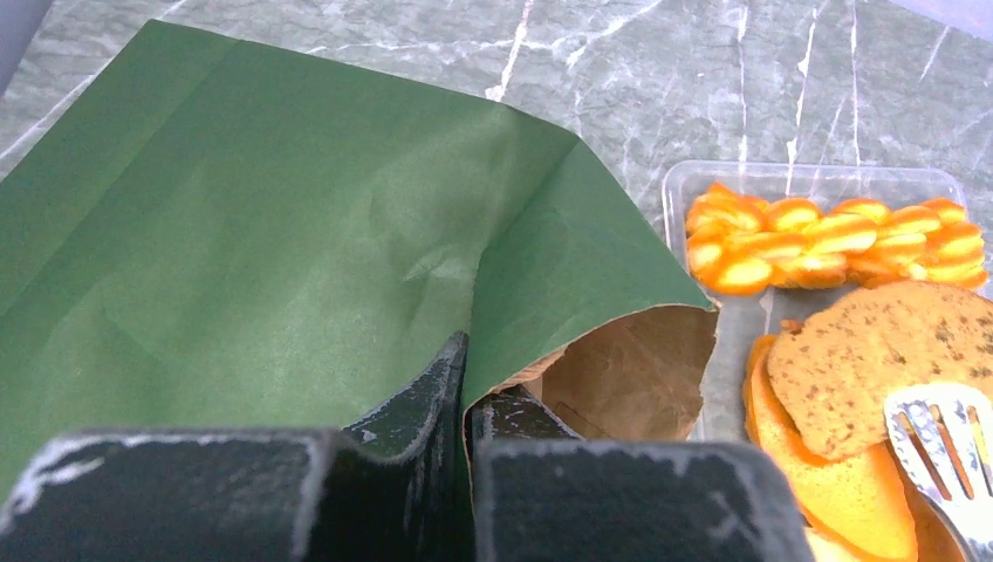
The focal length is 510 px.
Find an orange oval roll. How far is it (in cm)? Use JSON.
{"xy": [842, 233], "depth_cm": 33.5}
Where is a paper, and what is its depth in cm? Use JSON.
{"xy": [283, 211], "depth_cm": 26.0}
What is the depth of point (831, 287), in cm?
34.1
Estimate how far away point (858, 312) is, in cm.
28.3
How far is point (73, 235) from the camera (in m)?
0.260
